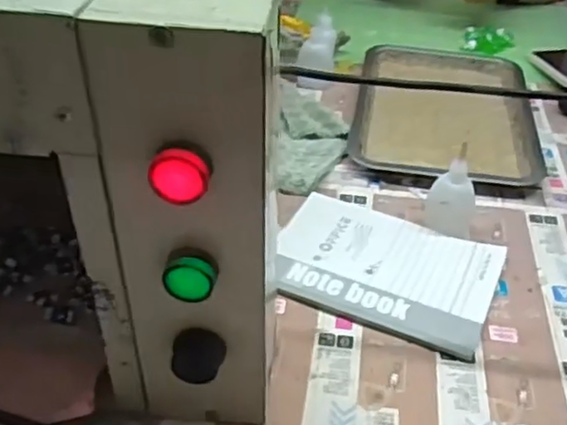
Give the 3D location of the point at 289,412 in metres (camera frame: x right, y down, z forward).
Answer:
(0.004, 0.140, 0.452)

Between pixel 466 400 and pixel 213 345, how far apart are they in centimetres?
19.7

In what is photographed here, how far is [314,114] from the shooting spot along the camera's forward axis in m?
0.73

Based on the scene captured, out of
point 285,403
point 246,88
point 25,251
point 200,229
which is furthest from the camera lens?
point 25,251

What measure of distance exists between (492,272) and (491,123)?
0.885 feet

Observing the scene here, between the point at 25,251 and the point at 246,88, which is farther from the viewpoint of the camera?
the point at 25,251

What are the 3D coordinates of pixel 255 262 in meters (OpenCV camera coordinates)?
(-0.015, 0.027, 0.355)

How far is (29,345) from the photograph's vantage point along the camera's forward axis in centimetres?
47.6

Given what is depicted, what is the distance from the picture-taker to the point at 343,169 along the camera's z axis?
685 millimetres

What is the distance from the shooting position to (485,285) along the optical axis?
54.9 cm

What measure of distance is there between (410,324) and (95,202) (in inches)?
11.01

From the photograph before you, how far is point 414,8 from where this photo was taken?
1.04 metres

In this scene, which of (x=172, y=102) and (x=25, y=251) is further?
(x=25, y=251)

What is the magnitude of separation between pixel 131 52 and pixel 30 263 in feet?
0.99

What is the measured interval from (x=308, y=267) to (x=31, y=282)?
0.733 feet

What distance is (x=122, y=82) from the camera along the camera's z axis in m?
0.30

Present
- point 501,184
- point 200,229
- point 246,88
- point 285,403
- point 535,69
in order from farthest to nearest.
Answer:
point 535,69 → point 501,184 → point 285,403 → point 200,229 → point 246,88

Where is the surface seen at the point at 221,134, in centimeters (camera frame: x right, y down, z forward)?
(-2.9, -3.7, 31.0)

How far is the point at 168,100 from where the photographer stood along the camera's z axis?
302 mm

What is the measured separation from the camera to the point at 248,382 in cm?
40.8

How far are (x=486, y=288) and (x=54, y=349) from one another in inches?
13.62

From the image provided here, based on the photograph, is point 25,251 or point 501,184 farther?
point 501,184

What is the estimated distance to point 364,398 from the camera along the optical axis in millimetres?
464
